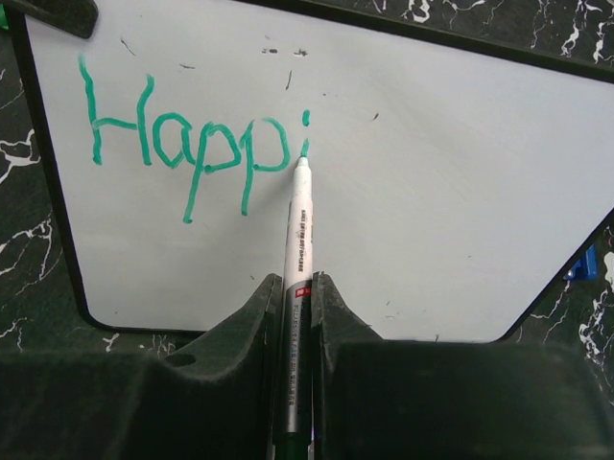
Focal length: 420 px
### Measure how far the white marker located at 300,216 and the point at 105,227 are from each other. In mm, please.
114

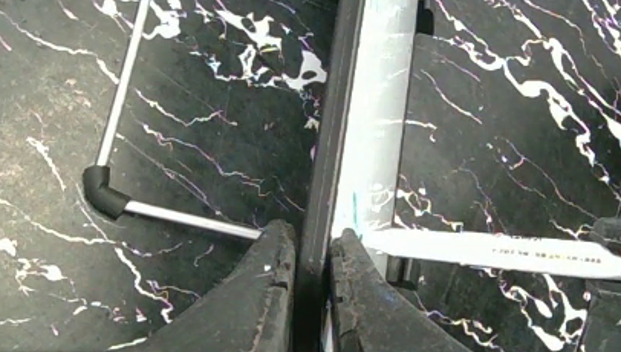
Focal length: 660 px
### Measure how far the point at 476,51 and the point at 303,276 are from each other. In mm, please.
345

